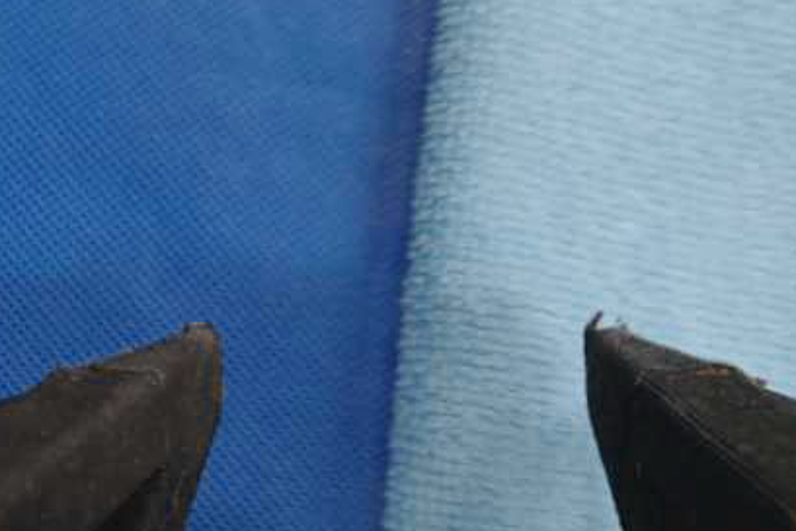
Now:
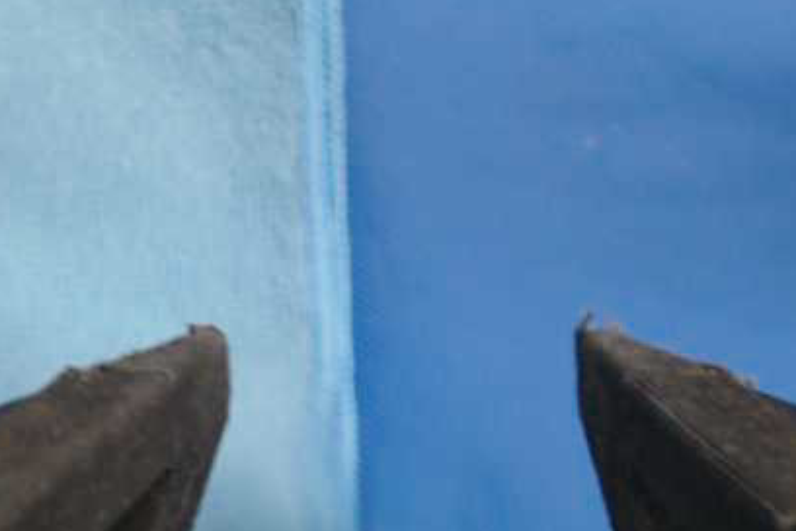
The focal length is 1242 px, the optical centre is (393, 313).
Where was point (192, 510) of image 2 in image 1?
on the gripper
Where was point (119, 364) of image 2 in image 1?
on the gripper
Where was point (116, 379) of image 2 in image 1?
on the gripper
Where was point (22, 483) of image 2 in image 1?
on the gripper
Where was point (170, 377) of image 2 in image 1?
on the gripper
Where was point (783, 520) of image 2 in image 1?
on the gripper
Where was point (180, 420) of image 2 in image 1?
on the gripper
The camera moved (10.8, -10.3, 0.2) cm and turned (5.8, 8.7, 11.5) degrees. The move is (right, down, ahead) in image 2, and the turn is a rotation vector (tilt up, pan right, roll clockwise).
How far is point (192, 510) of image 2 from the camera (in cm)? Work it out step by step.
Match in image 1: it moves with the camera, so can't triangulate
Estimated depth ≈ 14.9 cm
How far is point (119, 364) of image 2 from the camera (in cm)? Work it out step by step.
Match in image 1: it moves with the camera, so can't triangulate
Estimated depth ≈ 14.2 cm
